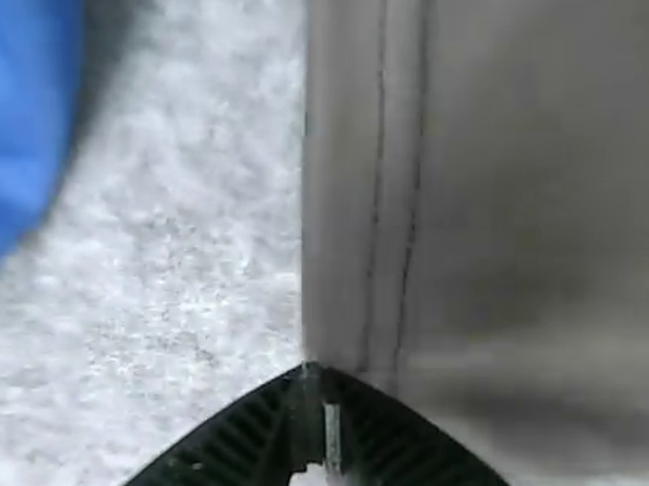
The olive shirt at (595, 166) sits 4.4 in from the camera.
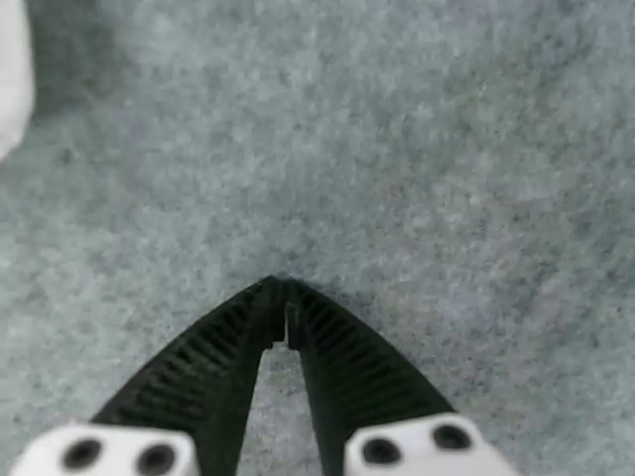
Pixel (385, 76) sits 4.0 in from the camera.
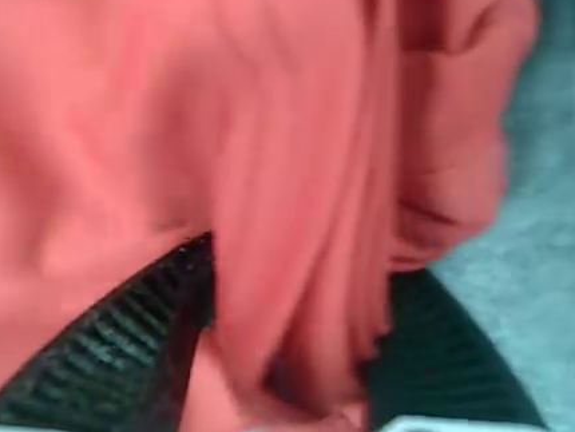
Pixel (31, 269) sits 4.8 in from the camera.
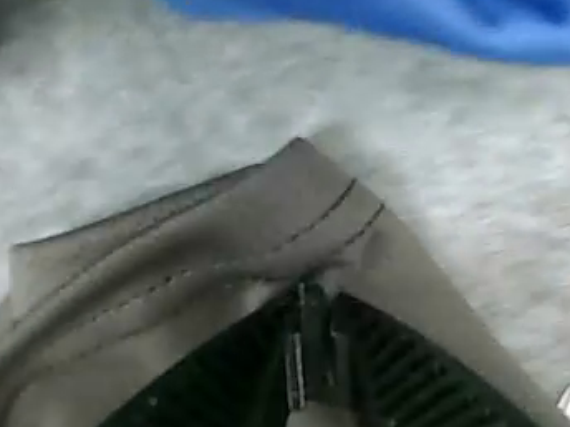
Pixel (111, 153) sits 5.1 in from the camera.
